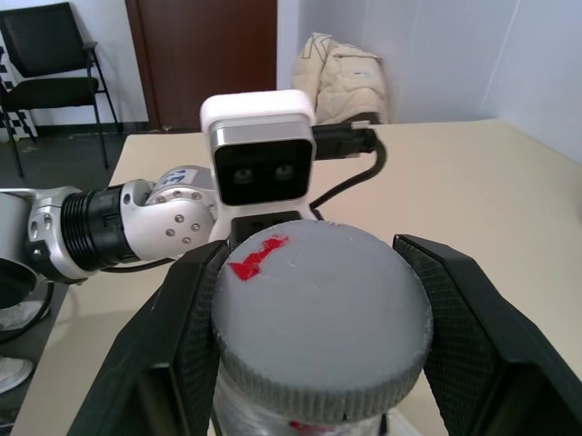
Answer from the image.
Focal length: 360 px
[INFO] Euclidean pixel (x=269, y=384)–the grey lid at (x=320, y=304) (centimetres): 2
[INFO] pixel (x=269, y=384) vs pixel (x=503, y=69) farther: pixel (x=503, y=69)
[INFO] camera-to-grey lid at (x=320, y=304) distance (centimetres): 8
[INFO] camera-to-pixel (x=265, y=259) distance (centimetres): 9
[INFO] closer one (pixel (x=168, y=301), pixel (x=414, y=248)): pixel (x=168, y=301)
